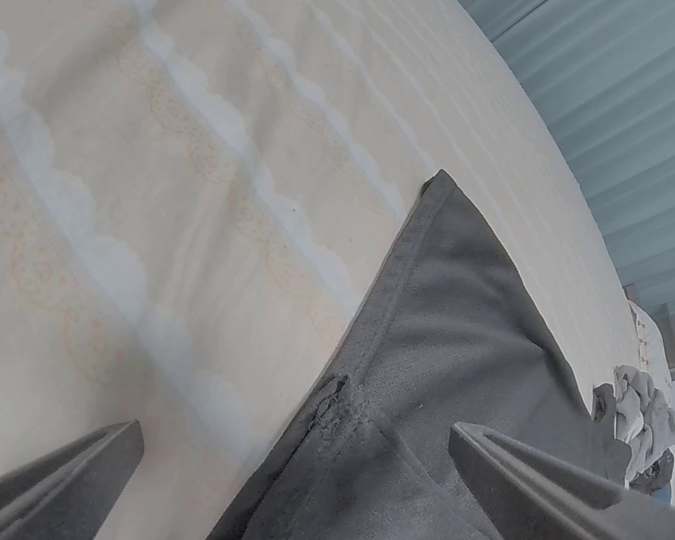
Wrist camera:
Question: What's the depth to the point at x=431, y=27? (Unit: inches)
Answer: approximately 18.2 in

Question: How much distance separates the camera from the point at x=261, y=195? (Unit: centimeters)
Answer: approximately 13.9 cm

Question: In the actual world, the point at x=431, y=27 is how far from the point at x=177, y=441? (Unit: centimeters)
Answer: approximately 61.4 cm

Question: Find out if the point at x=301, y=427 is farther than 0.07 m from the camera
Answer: yep

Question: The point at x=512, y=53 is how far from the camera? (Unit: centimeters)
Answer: approximately 120.6 cm

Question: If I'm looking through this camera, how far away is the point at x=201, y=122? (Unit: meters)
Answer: approximately 0.129 m

